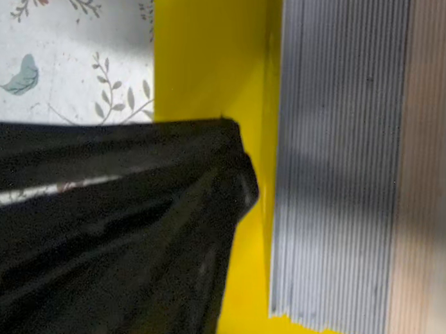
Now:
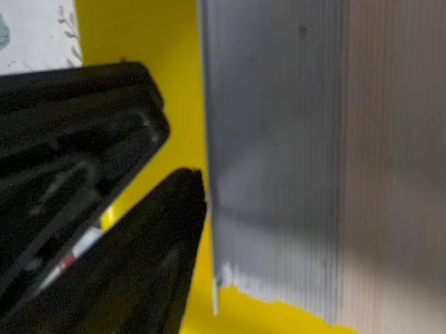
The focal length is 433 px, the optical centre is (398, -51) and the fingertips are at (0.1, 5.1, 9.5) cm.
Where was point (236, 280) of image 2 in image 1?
[290, 308]
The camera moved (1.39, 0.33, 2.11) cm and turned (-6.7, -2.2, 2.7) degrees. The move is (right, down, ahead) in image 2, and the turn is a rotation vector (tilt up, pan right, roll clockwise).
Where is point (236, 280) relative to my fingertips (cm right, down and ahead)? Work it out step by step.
Match in image 1: (290, 308)
Lens distortion: small
Corrected for the turn = (290, 308) rotated by (6.7, 2.2, -2.7) degrees = (330, 231)
Shift in x = 330 - 236 = 94 px
Pixels from centre = 330 - 398 = -68 px
Depth = (focal length × move right - pixels from centre × move ahead) / shift = (433 × 1.39 - (-68) × 2.11) / 94 = (601.87 - (-143.48)) / 94 = 745.35 / 94 = 7.9 cm
Right of the camera ≈ -3.0 cm
Down from the camera ≈ 5.7 cm
Offset = (right, down, depth) - fingertips = (-3.0, 5.7, 7.9) - (0.1, 5.1, 9.5) = (-3.1, 0.6, -1.6) cm
Between the fingers? maybe
